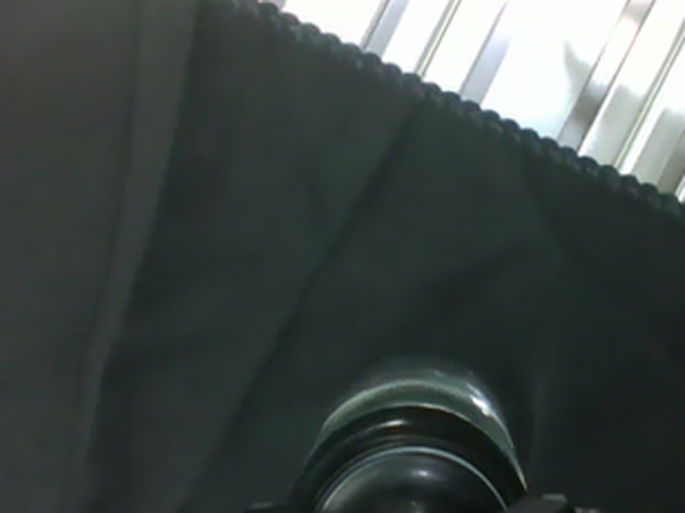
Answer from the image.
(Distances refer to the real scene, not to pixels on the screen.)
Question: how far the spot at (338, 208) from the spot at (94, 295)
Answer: 0.093 meters.

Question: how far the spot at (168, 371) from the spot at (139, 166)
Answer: 0.075 meters.

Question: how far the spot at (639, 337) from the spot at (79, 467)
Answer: 0.207 meters.

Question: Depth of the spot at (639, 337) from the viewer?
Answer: 0.360 meters.

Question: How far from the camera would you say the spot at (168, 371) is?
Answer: 0.371 meters.

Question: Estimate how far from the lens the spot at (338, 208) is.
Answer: 0.365 meters.

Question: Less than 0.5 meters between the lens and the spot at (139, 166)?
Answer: Yes.

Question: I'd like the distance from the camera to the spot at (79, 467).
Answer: 0.375 meters.

